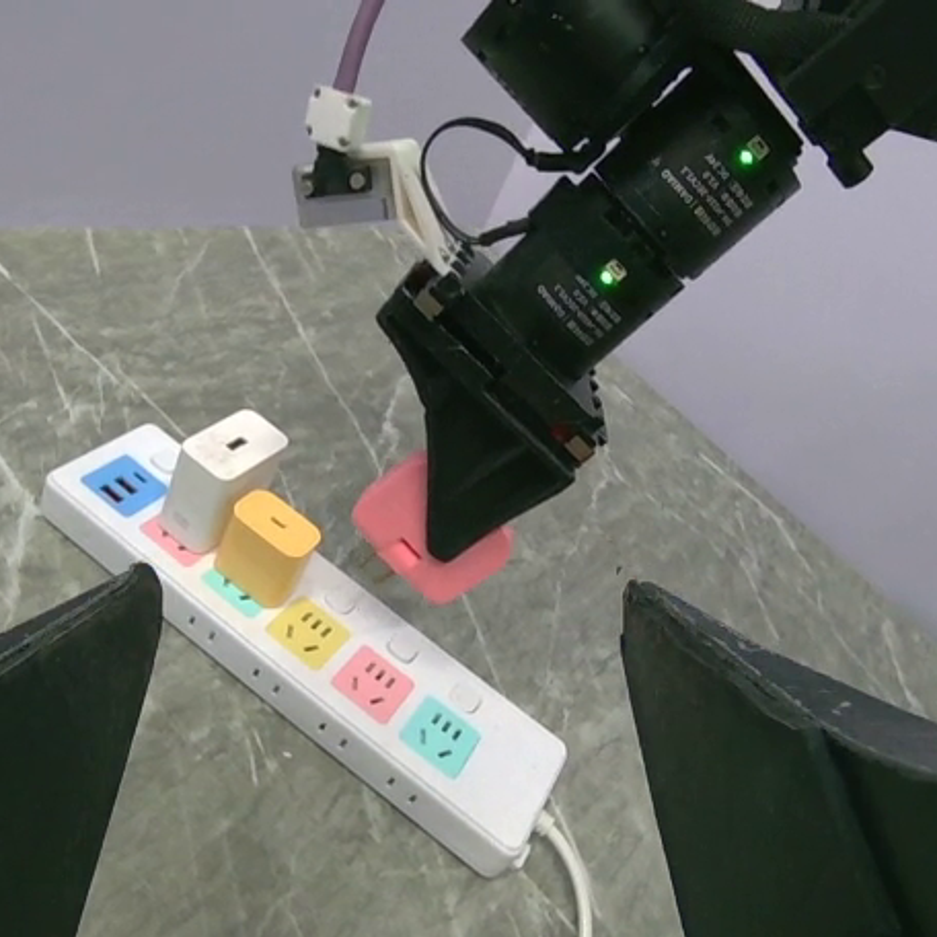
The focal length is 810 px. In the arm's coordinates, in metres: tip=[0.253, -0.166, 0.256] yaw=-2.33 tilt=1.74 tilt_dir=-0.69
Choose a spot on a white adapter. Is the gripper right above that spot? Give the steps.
White adapter: pixel (229, 461)
Going straight down, the gripper lands: below the picture
Error right in the picture ≈ -0.034 m
Error up in the picture ≈ 0.205 m
Picture right, in the arm's axes = (cos(yaw), sin(yaw)) = (cos(-2.33), sin(-2.33)) = (-0.688, -0.725)
Picture up, in the arm's axes = (-sin(yaw), cos(yaw)) = (0.725, -0.688)
Move = error right * picture right + error up * picture up = -0.034 * (-0.688, -0.725) + 0.205 * (0.725, -0.688) = (0.172, -0.116) m
Goal = tip + move = (0.253, -0.166) + (0.172, -0.116) = (0.425, -0.282) m
Length of the move = sqrt(0.172^2 + (-0.116)^2) = 0.207 m
Lined up (within 0.02 m)? 0.207 >= 0.02, so no
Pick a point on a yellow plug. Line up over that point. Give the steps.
Yellow plug: pixel (270, 539)
Going straight down, the gripper lands: below the picture
Error right in the picture ≈ -0.005 m
Error up in the picture ≈ 0.178 m
Picture right, in the arm's axes = (cos(yaw), sin(yaw)) = (cos(-2.33), sin(-2.33)) = (-0.688, -0.725)
Picture up, in the arm's axes = (-sin(yaw), cos(yaw)) = (0.725, -0.688)
Move = error right * picture right + error up * picture up = -0.005 * (-0.688, -0.725) + 0.178 * (0.725, -0.688) = (0.132, -0.119) m
Goal = tip + move = (0.253, -0.166) + (0.132, -0.119) = (0.385, -0.285) m
Length of the move = sqrt(0.132^2 + (-0.119)^2) = 0.178 m
Lined up before moving (within 0.02 m)? 0.178 >= 0.02, so no
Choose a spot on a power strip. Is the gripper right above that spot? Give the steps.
Power strip: pixel (366, 687)
Going straight down, the gripper lands: below the picture
Error right in the picture ≈ 0.062 m
Error up in the picture ≈ 0.142 m
Picture right, in the arm's axes = (cos(yaw), sin(yaw)) = (cos(-2.33), sin(-2.33)) = (-0.688, -0.725)
Picture up, in the arm's axes = (-sin(yaw), cos(yaw)) = (0.725, -0.688)
Move = error right * picture right + error up * picture up = 0.062 * (-0.688, -0.725) + 0.142 * (0.725, -0.688) = (0.060, -0.143) m
Goal = tip + move = (0.253, -0.166) + (0.060, -0.143) = (0.313, -0.309) m
Length of the move = sqrt(0.060^2 + (-0.143)^2) = 0.155 m
Lined up (within 0.02 m)? 0.155 >= 0.02, so no
